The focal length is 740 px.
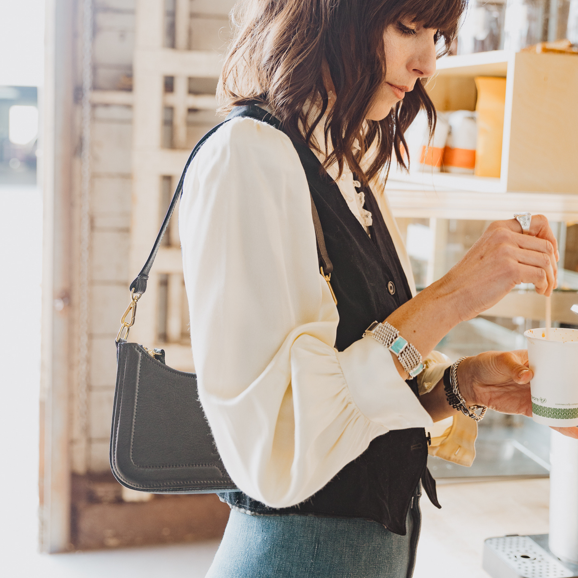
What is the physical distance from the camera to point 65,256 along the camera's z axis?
9.29ft

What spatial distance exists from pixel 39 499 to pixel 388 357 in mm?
2577

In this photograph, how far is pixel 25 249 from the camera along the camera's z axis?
9575 mm

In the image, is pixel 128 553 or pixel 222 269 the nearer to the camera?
pixel 222 269

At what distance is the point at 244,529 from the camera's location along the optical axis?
910 mm

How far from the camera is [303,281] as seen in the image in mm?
808

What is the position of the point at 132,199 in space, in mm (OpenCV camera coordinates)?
(-595, -339, 2800)

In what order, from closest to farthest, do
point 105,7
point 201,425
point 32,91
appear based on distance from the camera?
1. point 201,425
2. point 105,7
3. point 32,91

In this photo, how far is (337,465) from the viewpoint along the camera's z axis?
2.59 ft

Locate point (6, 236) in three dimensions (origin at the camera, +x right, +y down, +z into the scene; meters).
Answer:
(-4.11, -0.76, 10.74)

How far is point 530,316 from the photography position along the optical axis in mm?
1747

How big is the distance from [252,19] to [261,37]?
0.05 meters

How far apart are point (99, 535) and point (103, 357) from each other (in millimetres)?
745

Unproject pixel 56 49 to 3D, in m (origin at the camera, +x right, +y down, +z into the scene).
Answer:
(-0.85, -0.88, 2.71)

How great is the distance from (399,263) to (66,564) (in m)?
2.42

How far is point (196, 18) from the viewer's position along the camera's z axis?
2.79 m

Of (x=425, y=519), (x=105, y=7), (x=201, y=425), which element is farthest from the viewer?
(x=105, y=7)

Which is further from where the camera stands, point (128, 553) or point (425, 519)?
point (128, 553)

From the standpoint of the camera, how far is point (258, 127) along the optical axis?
0.81m

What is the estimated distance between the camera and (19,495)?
3.40 meters

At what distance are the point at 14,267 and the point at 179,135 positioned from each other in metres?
6.51

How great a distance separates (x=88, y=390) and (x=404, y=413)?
2.33m

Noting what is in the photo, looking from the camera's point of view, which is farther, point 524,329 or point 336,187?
point 524,329
